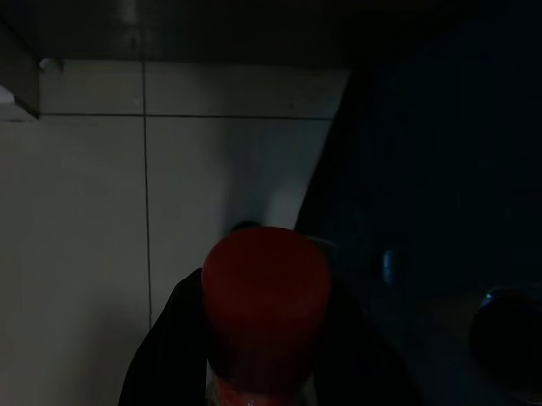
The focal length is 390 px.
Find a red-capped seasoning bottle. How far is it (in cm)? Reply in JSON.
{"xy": [265, 277], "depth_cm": 7.1}
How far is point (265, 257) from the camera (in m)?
0.075
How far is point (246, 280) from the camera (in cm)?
7.1
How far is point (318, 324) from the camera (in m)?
0.074
